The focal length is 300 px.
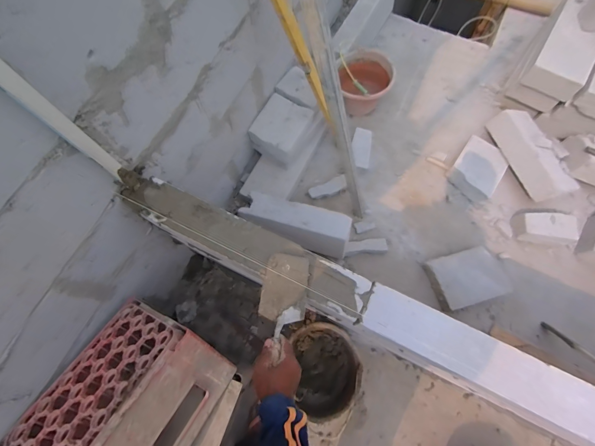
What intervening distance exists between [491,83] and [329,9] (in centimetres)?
96.8

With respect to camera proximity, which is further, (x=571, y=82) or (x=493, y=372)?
(x=571, y=82)

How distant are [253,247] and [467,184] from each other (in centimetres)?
109.5

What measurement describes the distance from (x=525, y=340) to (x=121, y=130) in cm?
158.2

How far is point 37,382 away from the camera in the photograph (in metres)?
0.78

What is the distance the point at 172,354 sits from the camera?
2.488 feet

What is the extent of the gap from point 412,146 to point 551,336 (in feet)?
3.23

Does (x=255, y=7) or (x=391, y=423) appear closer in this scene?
(x=255, y=7)

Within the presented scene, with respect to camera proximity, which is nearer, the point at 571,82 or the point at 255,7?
the point at 255,7

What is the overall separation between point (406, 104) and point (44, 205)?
1.61m

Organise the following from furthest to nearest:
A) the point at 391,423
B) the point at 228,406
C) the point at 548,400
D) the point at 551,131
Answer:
the point at 551,131, the point at 391,423, the point at 228,406, the point at 548,400

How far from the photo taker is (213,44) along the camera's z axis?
33.63 inches

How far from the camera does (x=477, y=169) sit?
1371 mm

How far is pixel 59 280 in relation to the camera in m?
0.71

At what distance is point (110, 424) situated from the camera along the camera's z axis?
2.187 feet

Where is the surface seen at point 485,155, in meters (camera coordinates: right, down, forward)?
(0.866, -0.312, 1.401)

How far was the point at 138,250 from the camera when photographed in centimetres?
93.2

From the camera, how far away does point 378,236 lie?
4.464 ft

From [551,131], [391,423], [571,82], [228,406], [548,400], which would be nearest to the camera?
[548,400]

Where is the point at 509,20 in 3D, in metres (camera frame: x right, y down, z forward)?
(1.288, -1.232, 1.846)

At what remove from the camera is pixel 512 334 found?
4.080 feet

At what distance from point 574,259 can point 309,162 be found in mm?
1247

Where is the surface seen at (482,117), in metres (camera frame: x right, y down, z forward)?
(0.947, -0.543, 1.559)
